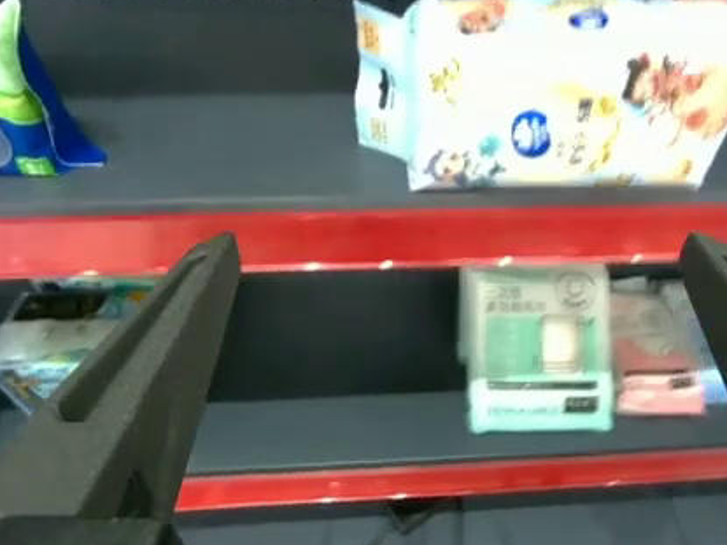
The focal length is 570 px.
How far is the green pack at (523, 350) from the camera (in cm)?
69.8
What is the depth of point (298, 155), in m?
0.401
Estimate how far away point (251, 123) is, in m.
0.423
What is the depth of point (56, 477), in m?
0.071
